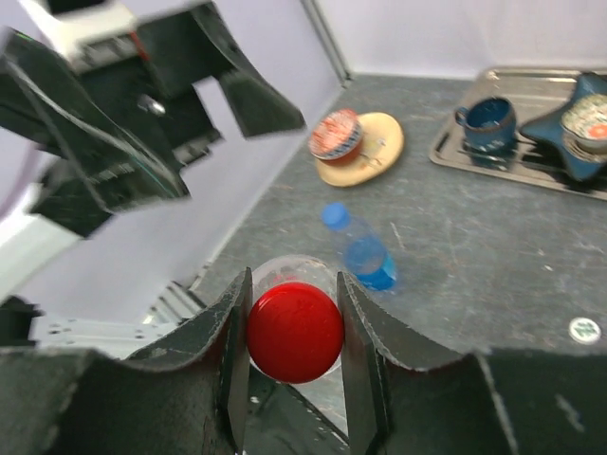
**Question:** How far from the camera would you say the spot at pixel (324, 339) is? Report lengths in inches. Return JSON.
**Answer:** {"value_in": 4.5}

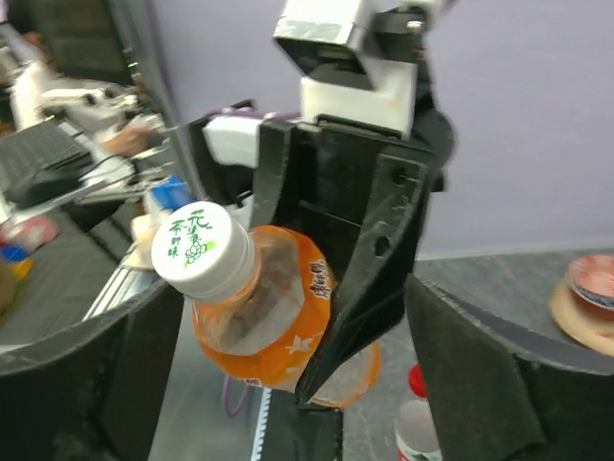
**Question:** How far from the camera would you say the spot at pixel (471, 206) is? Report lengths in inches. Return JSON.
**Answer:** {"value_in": 33.4}

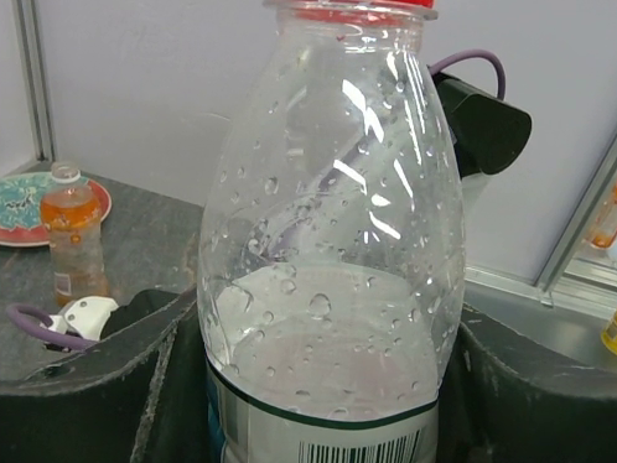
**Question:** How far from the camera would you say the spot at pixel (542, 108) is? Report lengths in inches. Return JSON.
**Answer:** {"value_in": 28.5}

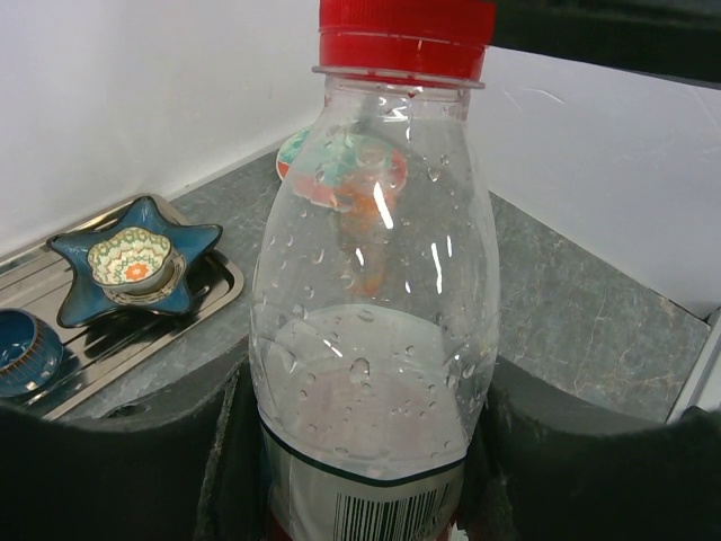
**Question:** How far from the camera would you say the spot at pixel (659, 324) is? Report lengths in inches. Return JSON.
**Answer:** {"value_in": 23.9}

